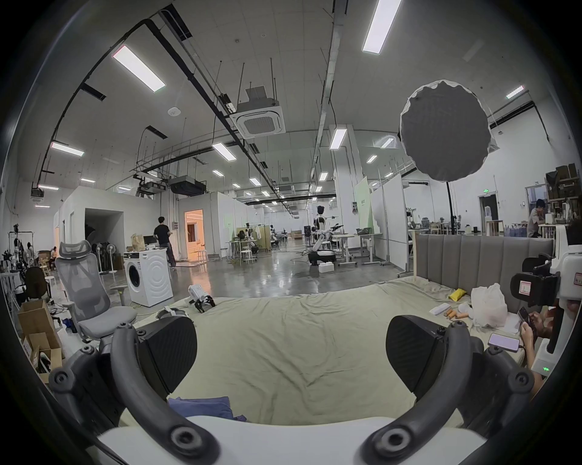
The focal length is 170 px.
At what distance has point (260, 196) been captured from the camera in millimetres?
8082

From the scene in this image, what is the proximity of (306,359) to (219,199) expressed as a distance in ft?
24.577

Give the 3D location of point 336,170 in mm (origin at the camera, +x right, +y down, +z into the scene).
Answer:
(1737, -2423, 6251)

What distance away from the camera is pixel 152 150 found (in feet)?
17.803

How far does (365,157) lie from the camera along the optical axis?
7.250 metres

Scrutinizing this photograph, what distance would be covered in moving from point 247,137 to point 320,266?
343.7 centimetres

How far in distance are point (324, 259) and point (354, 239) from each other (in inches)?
66.20

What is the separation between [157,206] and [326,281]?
783.7cm

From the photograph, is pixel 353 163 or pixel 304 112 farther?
pixel 353 163

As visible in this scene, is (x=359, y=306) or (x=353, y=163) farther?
(x=353, y=163)

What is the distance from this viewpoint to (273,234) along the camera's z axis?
7610 mm

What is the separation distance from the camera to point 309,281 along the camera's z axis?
315.4 centimetres

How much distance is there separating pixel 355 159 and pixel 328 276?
16.343 feet

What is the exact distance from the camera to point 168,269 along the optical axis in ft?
7.810

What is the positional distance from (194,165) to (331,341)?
27.152 ft

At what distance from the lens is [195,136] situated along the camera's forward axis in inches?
216.46

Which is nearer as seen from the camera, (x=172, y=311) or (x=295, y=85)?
(x=172, y=311)

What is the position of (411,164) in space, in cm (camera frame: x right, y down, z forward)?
(624.5, -356.8, 708.0)

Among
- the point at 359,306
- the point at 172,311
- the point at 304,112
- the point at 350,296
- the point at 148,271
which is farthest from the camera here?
the point at 304,112

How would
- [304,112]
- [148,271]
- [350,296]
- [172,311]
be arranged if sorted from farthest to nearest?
1. [304,112]
2. [148,271]
3. [350,296]
4. [172,311]

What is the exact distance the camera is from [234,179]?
7.863 m

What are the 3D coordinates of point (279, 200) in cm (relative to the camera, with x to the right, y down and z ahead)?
(-55.8, -148.6, 777.1)

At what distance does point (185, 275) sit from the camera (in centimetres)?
411.7
